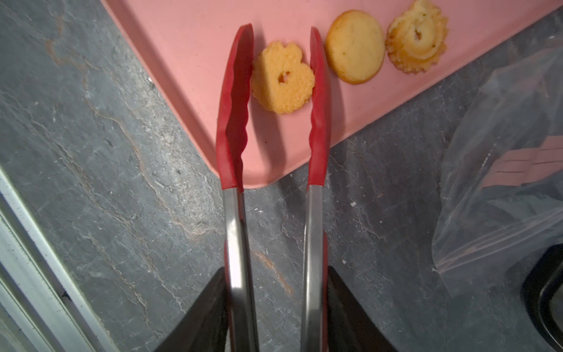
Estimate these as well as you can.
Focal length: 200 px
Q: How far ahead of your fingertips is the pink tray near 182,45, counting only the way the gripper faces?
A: About 82 millimeters, forward only.
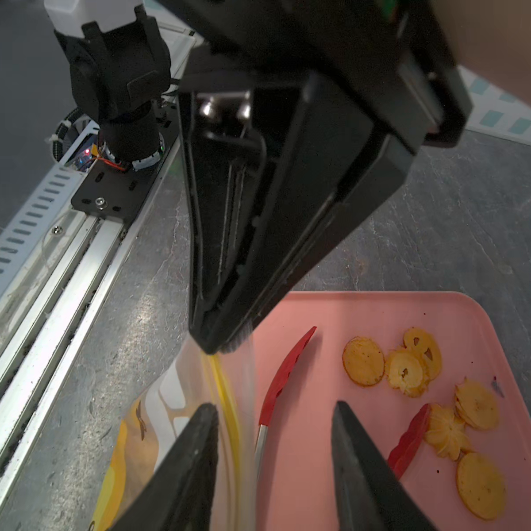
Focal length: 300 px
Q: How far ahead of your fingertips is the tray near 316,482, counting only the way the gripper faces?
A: About 77 millimeters, forward only.
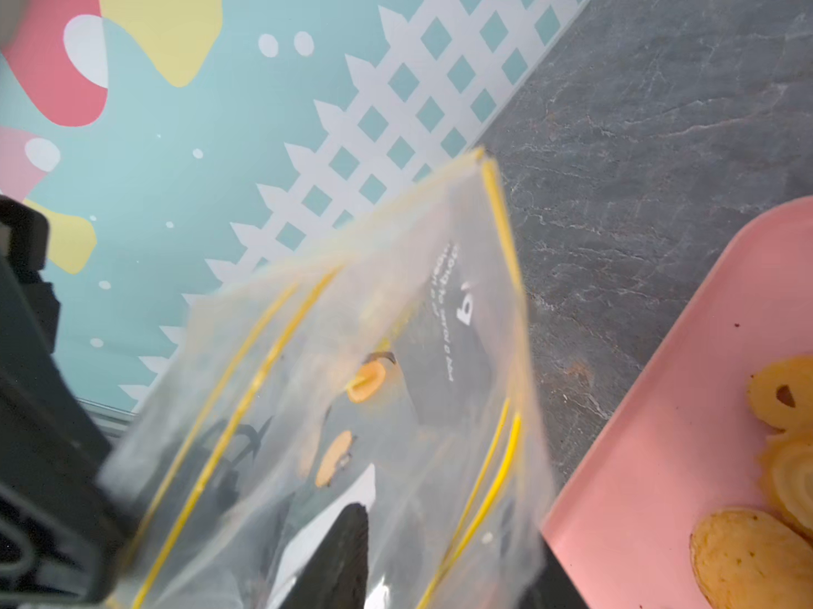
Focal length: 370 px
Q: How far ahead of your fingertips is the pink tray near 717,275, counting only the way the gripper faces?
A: About 118 millimeters, forward only.
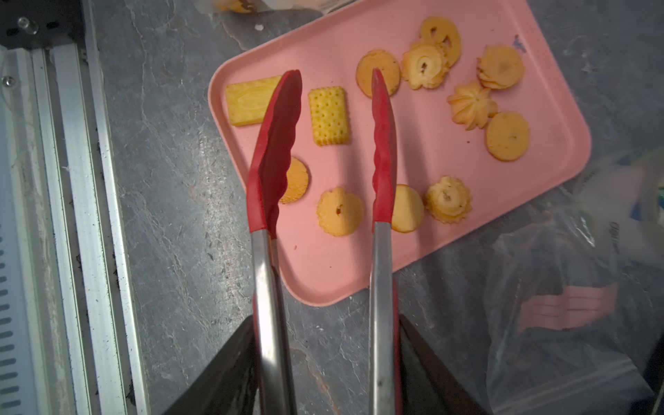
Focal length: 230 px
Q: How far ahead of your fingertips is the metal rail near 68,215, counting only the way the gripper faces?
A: About 118 millimeters, forward only.
